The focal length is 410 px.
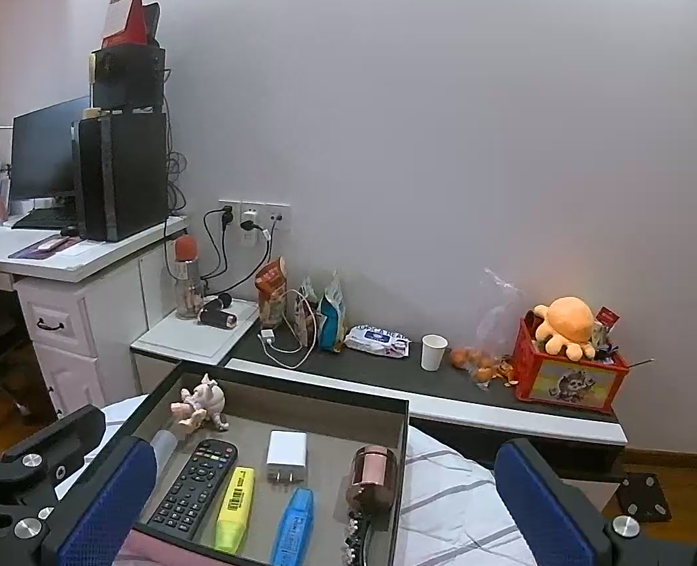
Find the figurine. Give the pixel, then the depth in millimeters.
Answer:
[202,403], 418 millimeters

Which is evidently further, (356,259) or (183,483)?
(356,259)

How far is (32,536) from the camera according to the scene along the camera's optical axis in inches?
2.02

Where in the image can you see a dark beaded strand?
(355, 545)

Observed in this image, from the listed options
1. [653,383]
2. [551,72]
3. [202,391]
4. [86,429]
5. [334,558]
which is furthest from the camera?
[653,383]

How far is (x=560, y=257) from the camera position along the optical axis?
1.106 meters

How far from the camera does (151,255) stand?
1136 mm

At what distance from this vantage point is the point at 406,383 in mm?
1073

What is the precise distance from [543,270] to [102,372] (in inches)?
51.38

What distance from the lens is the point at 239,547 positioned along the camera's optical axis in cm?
28.9

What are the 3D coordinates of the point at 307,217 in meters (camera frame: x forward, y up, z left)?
(1.237, 0.201, 0.124)

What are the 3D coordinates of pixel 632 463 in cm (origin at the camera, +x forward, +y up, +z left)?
(125.6, -69.7, -119.8)

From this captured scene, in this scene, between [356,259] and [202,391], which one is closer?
[202,391]

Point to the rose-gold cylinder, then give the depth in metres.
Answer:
[373,476], 0.338 metres

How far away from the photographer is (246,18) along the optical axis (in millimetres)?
1051

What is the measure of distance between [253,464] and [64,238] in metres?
1.073

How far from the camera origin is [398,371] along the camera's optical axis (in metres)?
1.122

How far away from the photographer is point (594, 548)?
0.195ft

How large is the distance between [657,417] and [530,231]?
93.6 centimetres

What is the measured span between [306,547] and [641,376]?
1.390 m
